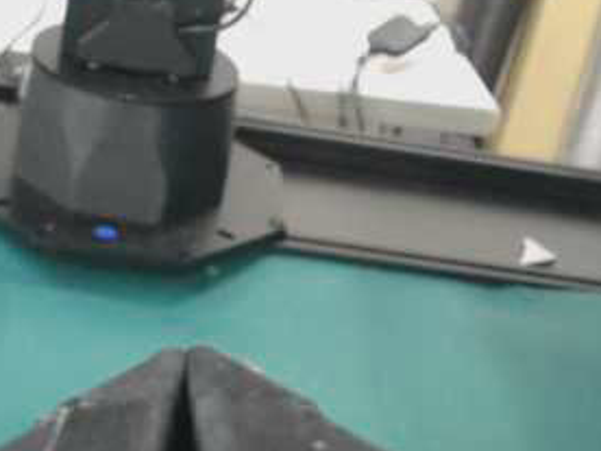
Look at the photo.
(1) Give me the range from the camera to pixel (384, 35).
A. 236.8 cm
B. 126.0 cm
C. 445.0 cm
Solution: B
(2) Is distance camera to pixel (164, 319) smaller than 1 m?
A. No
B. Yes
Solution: B
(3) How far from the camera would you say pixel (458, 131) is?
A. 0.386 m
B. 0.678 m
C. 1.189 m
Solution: C
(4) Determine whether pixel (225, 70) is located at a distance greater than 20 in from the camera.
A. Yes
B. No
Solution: A
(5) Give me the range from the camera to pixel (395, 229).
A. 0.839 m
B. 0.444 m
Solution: A
